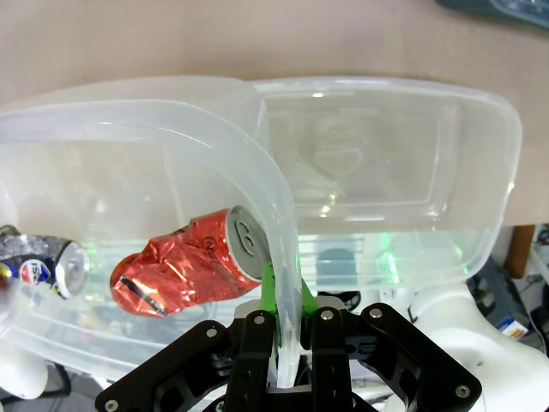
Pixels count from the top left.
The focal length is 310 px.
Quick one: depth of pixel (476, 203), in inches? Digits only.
14.2
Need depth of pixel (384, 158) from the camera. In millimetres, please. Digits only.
343
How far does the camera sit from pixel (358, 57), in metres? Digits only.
0.288
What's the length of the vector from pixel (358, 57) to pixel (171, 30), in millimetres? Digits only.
203
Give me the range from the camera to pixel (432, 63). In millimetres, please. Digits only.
280
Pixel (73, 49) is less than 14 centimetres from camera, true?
no
